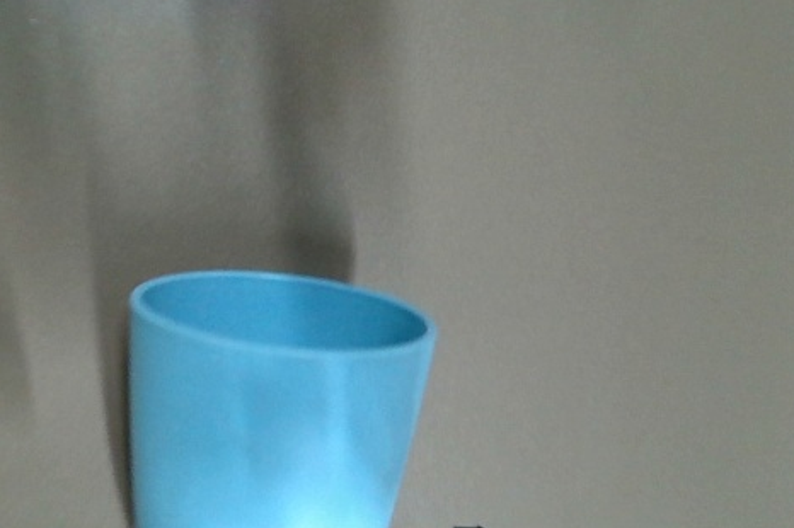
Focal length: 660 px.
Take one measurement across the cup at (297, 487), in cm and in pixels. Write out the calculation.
Real size ≈ 7.0 cm
Edges: (133, 487), (397, 487)
Size in pixels = 397 - 133 = 264 px
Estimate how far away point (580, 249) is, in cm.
23.6
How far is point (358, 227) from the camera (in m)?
0.218
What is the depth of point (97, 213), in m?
0.200
